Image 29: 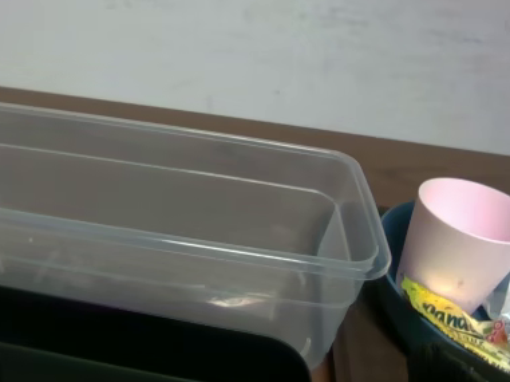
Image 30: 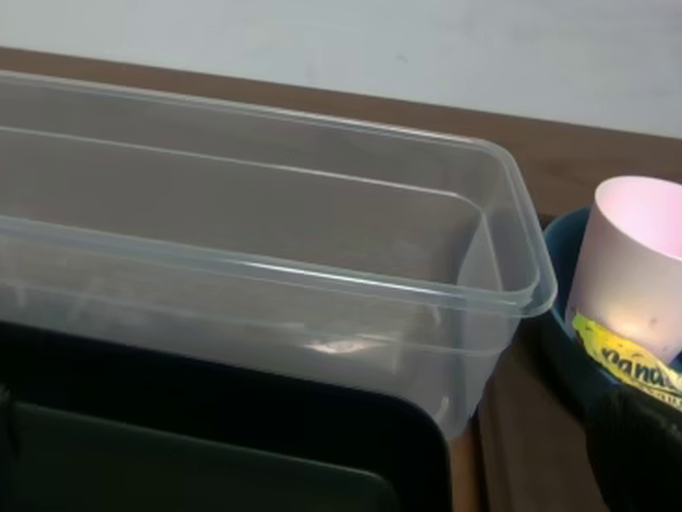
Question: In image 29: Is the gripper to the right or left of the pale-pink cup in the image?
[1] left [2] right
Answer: [1]

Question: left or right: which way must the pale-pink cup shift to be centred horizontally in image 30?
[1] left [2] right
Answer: [1]

